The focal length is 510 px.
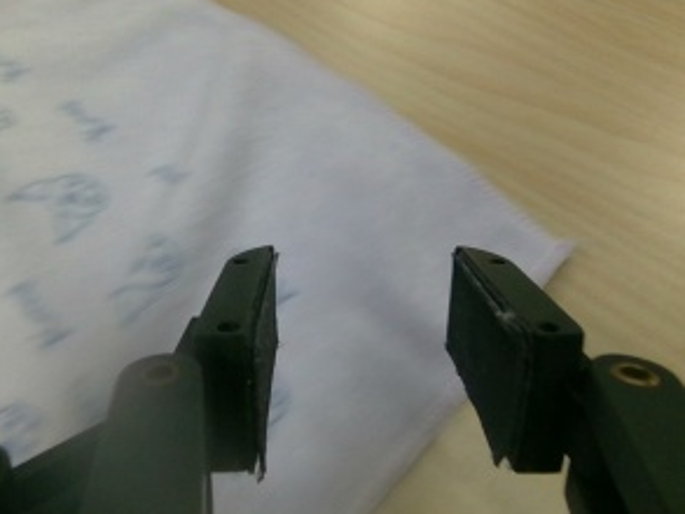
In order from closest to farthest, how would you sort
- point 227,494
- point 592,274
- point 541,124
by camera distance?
point 227,494 → point 592,274 → point 541,124

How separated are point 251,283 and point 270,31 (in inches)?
6.81

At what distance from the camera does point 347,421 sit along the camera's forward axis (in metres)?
0.142

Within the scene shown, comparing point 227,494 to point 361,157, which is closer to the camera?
point 227,494

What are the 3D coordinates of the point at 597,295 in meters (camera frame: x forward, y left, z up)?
(0.163, -0.080, -0.012)

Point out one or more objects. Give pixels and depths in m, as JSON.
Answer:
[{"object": "cloth", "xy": [59, 176], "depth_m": 0.183}]

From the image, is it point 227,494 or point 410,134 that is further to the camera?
point 410,134

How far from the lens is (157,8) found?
232mm

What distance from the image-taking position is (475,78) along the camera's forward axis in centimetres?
21.1

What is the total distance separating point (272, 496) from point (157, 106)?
152 millimetres

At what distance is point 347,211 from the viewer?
0.178 m

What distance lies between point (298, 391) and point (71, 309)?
0.252 ft

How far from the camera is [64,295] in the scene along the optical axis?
0.522 feet

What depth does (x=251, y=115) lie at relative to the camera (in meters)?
0.199

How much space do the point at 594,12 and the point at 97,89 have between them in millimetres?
222

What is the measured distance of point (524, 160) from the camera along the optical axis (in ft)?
0.623

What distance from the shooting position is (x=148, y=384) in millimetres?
65

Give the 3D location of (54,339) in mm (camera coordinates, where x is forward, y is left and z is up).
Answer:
(152, 88, -25)
